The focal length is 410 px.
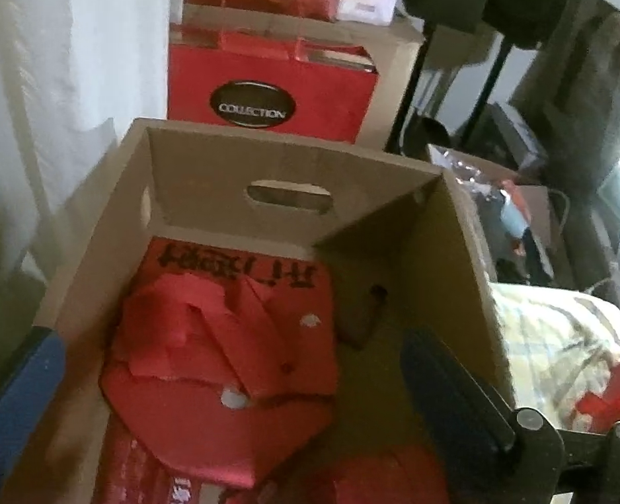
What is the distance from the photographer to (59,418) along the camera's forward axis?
0.16m

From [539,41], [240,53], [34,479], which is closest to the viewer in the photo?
[34,479]

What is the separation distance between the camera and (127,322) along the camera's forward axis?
0.23m

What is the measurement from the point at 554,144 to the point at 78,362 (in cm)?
104.8

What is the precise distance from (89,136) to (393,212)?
23.6 centimetres

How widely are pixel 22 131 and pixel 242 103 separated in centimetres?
34.8

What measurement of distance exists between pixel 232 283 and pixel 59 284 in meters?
0.14

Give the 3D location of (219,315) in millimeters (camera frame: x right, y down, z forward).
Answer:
(-58, 42, 259)

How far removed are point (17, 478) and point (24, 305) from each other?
0.924 feet

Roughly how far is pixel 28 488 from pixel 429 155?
0.73 metres

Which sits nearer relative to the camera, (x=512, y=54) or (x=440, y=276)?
(x=440, y=276)

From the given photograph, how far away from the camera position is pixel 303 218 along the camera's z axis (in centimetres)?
33.5

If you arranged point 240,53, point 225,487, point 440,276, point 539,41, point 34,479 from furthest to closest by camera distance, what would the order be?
point 539,41 → point 240,53 → point 440,276 → point 225,487 → point 34,479

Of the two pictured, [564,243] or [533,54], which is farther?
[533,54]

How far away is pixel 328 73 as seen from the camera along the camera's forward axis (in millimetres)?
500

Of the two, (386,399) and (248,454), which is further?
(386,399)

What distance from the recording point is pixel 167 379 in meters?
0.23

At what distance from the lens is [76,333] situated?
0.592 ft

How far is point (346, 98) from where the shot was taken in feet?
1.75

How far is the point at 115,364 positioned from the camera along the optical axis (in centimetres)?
22.9

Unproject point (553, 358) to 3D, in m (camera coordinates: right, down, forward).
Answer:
(0.254, 0.111, 0.356)

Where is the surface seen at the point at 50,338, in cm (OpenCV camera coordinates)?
(-6.6, 2.4, 8.9)

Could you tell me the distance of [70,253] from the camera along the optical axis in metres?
0.18
